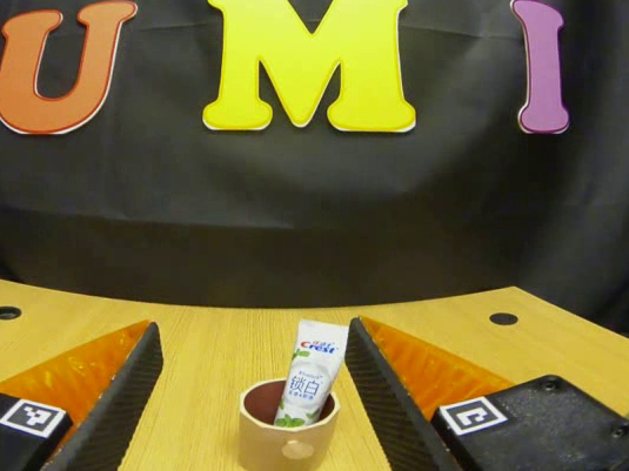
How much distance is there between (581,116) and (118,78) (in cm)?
85.0

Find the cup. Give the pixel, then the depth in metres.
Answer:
[272, 450], 0.233 metres

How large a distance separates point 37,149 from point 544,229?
0.927m

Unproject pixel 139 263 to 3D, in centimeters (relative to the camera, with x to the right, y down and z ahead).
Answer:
(-27.2, 5.9, 54.7)

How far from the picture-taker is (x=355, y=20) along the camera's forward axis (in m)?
0.499

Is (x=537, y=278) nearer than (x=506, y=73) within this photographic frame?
No

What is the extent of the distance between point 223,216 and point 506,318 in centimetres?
49.4

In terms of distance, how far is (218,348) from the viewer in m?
0.464

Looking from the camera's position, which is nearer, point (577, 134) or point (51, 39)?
point (51, 39)

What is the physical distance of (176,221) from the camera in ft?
1.756

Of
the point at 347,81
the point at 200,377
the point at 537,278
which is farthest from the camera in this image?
the point at 537,278

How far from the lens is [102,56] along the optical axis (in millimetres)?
473

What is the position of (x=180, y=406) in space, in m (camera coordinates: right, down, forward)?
(-0.127, 0.208, 0.335)

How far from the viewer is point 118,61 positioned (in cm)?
48.2

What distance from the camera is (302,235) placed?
1.858 feet

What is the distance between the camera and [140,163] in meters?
0.515

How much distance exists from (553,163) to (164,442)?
0.743m

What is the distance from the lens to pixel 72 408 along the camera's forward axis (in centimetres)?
7.5
